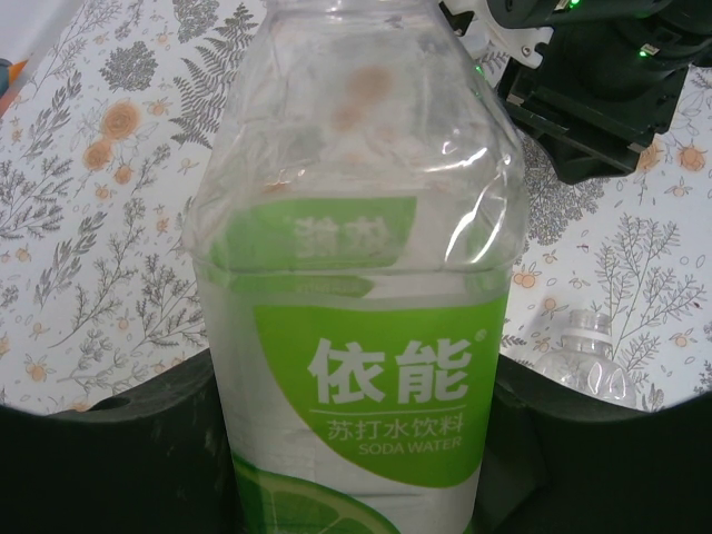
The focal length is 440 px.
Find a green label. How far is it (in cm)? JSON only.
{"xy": [392, 386], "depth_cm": 6.9}
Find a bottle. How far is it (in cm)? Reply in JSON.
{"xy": [357, 225], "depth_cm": 6.5}
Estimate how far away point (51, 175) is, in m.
0.436
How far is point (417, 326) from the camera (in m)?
0.065
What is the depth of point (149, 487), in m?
0.061
